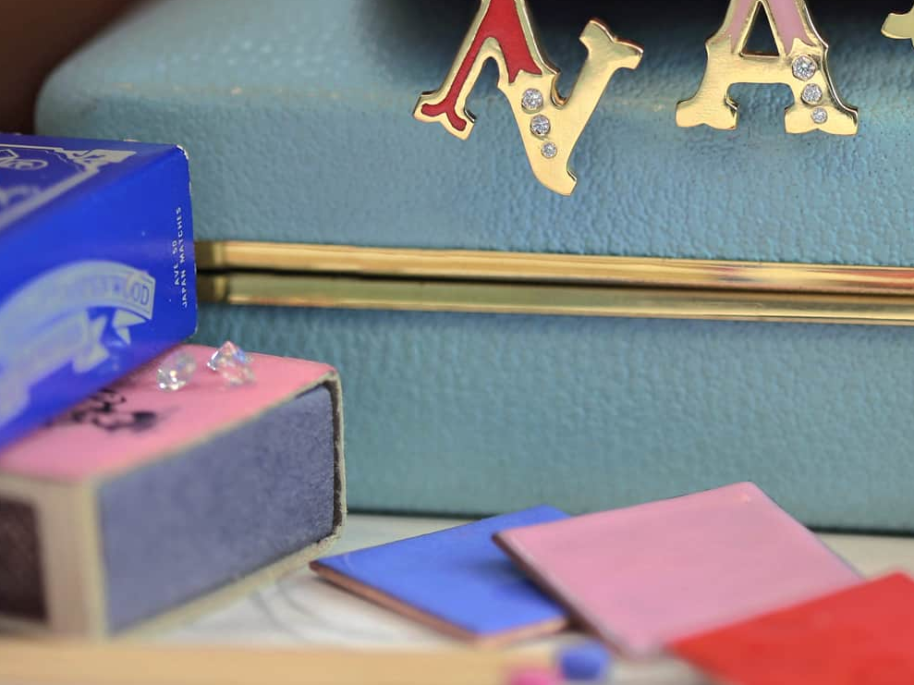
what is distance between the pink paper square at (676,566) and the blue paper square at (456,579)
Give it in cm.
Looks like 2.0 cm.

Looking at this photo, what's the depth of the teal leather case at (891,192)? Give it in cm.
About 26.4 cm from the camera.

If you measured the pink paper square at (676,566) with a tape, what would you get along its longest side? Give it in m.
Maybe 0.028 m.

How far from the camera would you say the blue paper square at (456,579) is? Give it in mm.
I'd estimate 252 mm.

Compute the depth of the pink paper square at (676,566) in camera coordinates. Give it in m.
Close to 0.249 m.

